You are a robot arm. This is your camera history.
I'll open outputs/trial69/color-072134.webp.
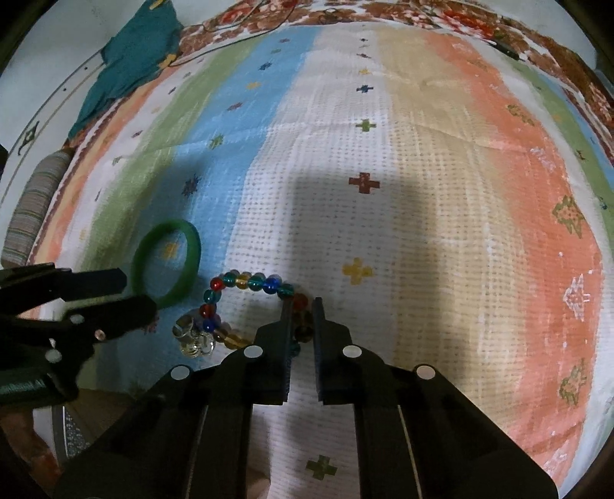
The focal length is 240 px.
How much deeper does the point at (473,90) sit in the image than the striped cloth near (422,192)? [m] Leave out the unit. 0.038
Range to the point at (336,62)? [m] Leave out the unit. 0.226
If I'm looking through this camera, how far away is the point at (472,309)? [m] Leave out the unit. 0.103
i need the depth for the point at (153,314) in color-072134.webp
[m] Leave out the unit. 0.104
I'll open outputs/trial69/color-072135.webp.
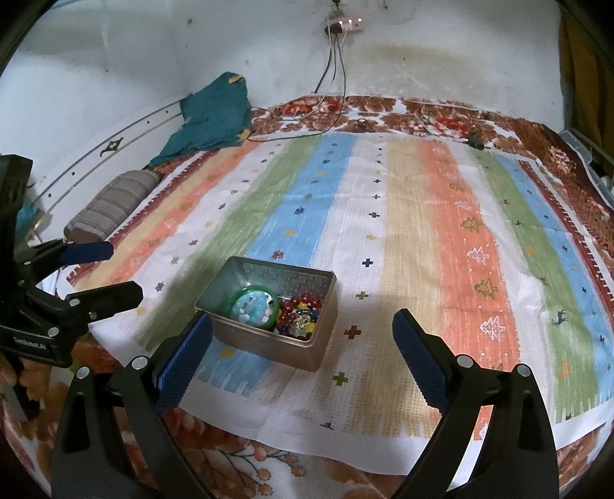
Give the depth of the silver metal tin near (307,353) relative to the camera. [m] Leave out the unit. 0.201
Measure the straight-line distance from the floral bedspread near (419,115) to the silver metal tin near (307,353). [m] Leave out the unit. 0.943
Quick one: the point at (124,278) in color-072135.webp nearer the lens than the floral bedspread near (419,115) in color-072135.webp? yes
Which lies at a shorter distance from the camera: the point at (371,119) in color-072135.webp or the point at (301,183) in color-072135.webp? point at (301,183) in color-072135.webp
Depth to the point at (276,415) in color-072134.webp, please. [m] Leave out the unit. 0.103
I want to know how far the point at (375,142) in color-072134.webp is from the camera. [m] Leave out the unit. 0.156
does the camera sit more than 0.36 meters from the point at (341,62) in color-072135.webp yes
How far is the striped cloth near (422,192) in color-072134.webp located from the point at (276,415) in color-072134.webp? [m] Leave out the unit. 0.157
